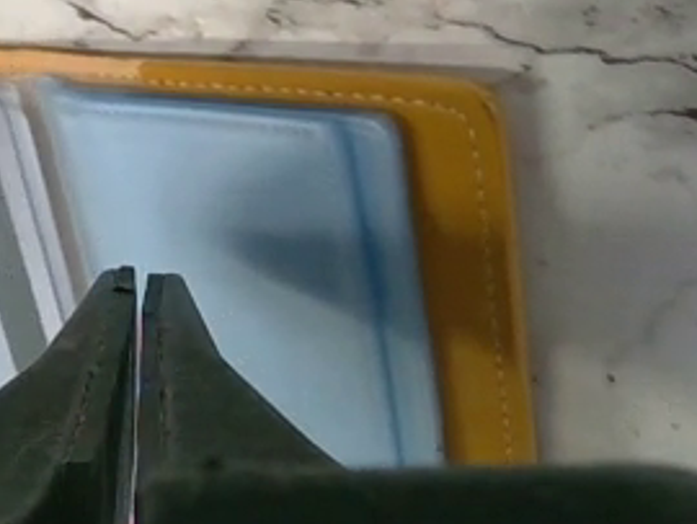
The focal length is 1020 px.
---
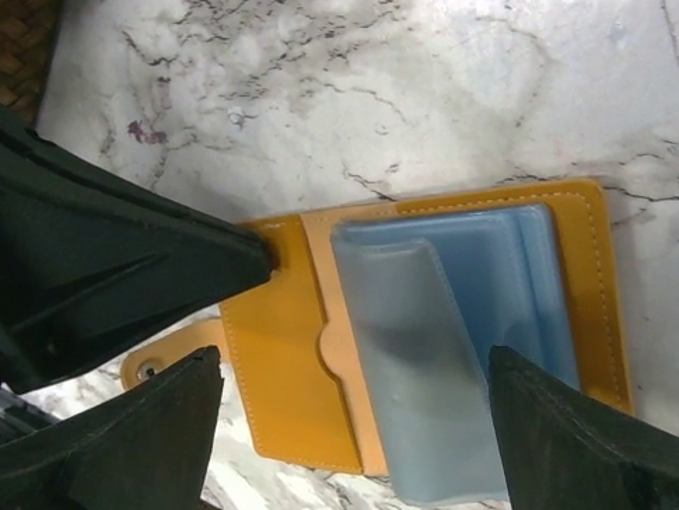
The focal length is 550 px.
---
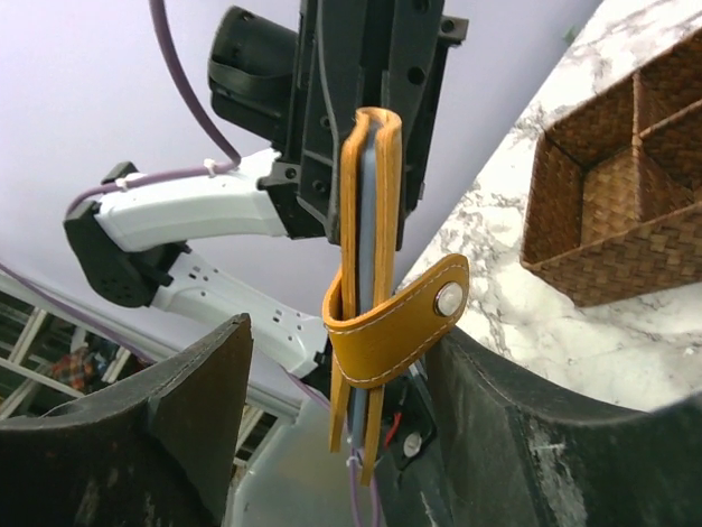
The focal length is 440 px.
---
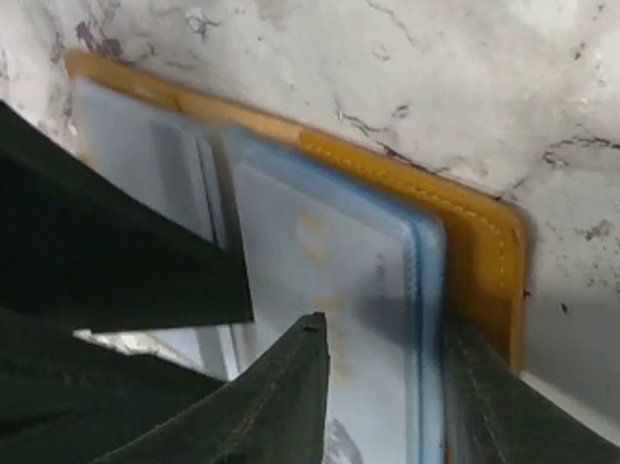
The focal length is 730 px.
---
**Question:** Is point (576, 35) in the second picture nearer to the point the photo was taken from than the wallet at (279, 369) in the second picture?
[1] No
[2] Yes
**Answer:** 2

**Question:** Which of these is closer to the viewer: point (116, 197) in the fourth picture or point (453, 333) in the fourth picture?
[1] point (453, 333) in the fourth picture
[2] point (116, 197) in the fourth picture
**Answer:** 1

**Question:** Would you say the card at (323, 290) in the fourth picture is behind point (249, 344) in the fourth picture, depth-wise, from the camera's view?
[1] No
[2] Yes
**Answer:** 1

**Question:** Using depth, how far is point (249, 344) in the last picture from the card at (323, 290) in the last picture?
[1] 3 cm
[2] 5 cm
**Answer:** 2

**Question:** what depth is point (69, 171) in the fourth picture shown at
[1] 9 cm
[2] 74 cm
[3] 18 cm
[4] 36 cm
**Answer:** 3

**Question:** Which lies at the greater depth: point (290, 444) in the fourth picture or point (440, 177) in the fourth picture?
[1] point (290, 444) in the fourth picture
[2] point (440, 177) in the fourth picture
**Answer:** 2

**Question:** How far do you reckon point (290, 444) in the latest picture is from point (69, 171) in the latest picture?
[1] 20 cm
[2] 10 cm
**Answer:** 2

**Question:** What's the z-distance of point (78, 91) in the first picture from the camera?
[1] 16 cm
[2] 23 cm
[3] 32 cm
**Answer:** 1

